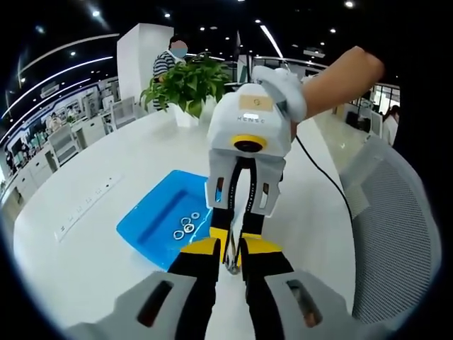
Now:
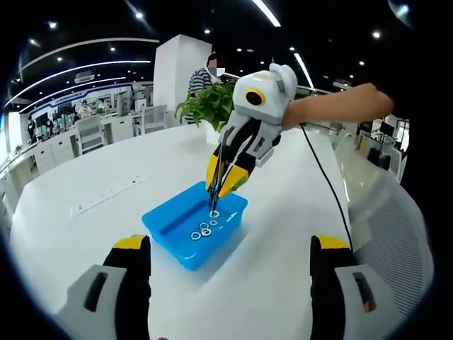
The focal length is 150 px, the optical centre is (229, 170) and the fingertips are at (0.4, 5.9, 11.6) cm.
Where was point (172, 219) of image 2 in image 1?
[150, 220]
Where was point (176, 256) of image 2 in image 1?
[160, 264]
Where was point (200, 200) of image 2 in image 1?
[177, 190]
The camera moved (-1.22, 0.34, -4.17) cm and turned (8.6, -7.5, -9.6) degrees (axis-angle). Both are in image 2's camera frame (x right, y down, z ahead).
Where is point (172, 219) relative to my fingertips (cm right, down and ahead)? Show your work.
In image 1: (150, 220)
Lens distortion: too large to triangulate
Depth ≈ 27.7 cm
Right of the camera ≈ -11.6 cm
Down from the camera ≈ 9.9 cm
From the fingertips = (right, down, depth) - fingertips = (-11.6, 9.9, 27.7) - (0.4, 5.9, 11.6) = (-12.0, 4.0, 16.1) cm
Between the fingers? no
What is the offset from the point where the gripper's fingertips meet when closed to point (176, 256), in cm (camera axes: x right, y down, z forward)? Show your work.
In image 1: (160, 264)
Lens distortion: too large to triangulate
Depth ≈ 17.1 cm
Right of the camera ≈ -7.2 cm
Down from the camera ≈ 11.7 cm
From the fingertips = (right, down, depth) - fingertips = (-7.2, 11.7, 17.1) - (0.4, 5.9, 11.6) = (-7.6, 5.8, 5.5) cm
Between the fingers? no
